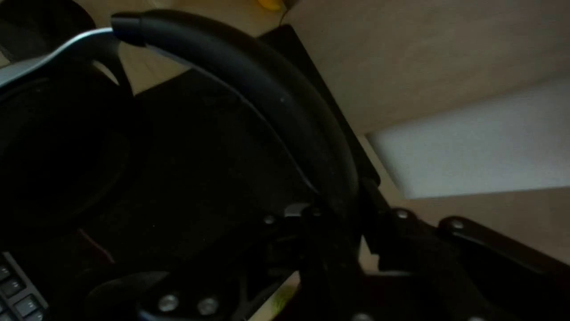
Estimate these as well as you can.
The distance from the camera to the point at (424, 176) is 74.8 centimeters.
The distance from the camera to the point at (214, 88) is 56.6 centimeters.
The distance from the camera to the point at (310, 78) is 67.4 centimeters.
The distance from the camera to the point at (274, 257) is 11.9 centimeters.
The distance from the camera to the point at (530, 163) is 57.0 centimeters.
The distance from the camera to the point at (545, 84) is 47.3 centimeters.
